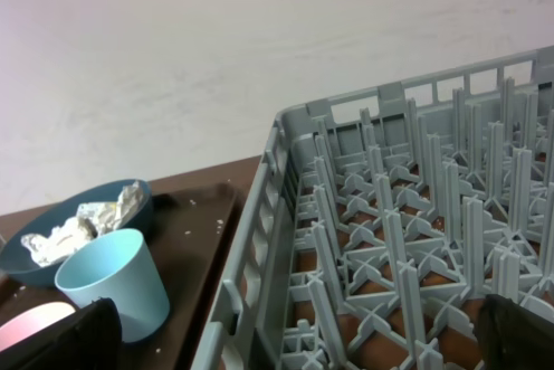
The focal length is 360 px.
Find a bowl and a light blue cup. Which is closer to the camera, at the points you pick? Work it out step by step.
Bowl: pixel (40, 275), depth ≈ 41.2 cm
Light blue cup: pixel (127, 286), depth ≈ 30.0 cm
Comparison: 30.0 < 41.2
Answer: light blue cup
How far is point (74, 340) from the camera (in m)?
0.080
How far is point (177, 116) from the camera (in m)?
0.597
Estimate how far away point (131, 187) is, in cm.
45.4
